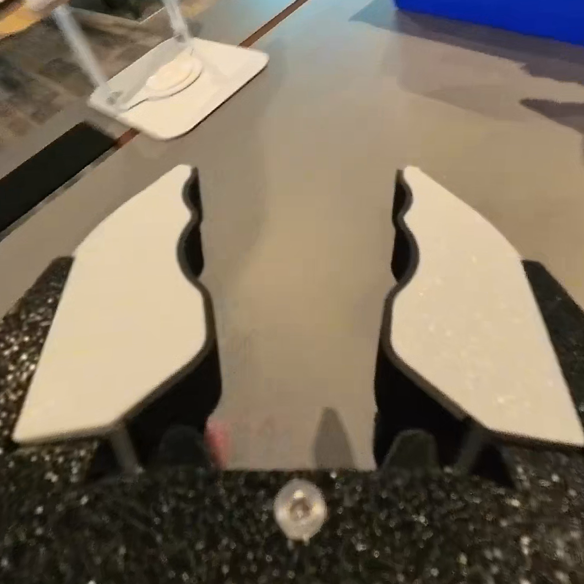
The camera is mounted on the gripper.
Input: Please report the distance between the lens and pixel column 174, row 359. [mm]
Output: 74
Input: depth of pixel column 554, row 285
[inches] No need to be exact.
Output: 3
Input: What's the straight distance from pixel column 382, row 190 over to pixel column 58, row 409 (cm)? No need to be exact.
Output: 30
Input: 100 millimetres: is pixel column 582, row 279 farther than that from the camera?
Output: yes
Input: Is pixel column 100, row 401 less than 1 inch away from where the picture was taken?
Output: no
